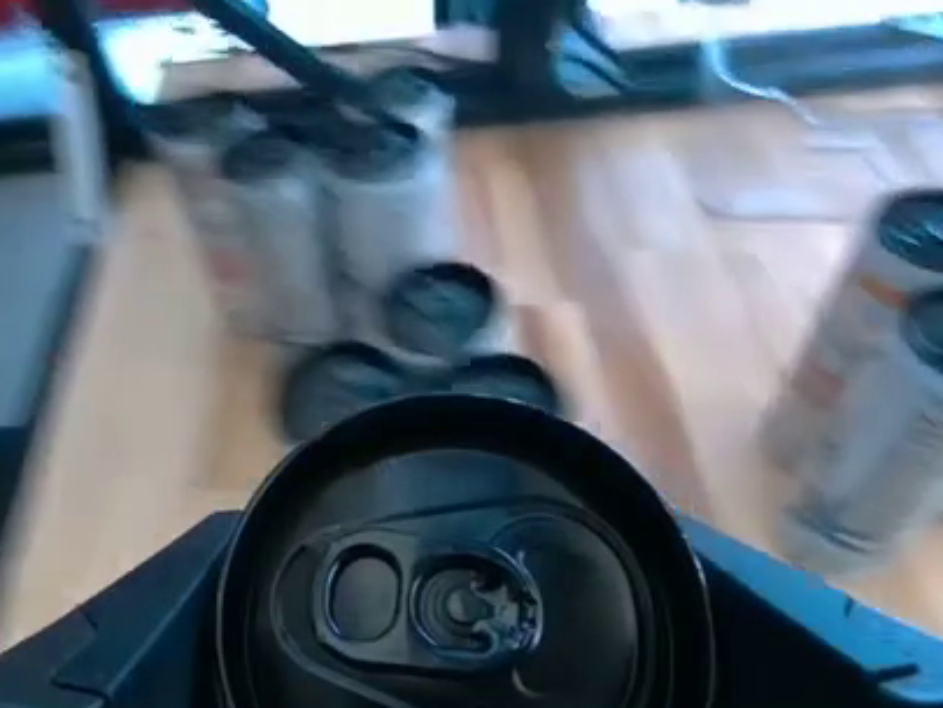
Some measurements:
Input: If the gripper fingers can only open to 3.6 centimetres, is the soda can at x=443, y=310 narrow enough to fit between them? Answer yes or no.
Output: No.
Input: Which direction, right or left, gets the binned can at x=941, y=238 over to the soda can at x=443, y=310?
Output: Left.
